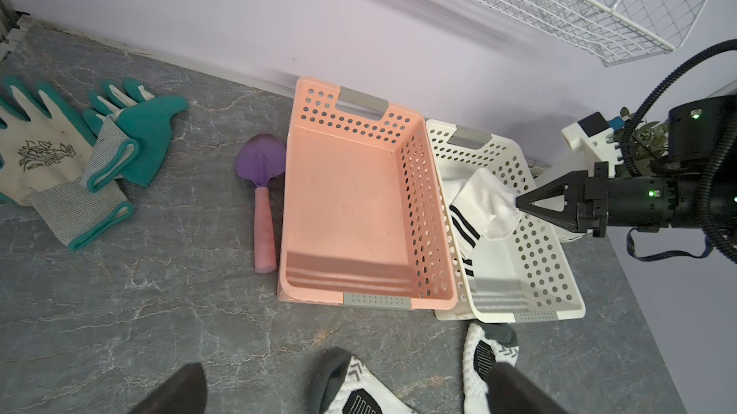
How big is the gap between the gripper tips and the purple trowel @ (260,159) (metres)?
0.346
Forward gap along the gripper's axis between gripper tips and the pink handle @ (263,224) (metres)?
0.256
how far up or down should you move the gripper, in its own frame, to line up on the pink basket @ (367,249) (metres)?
down by 0.143
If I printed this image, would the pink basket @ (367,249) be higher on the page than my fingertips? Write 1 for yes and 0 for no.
1
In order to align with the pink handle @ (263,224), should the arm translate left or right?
left
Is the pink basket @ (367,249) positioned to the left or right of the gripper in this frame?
right
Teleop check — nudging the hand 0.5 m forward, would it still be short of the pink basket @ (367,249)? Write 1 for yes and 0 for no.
0
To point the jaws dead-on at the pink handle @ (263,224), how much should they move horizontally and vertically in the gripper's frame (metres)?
left by 0.095 / down by 0.084
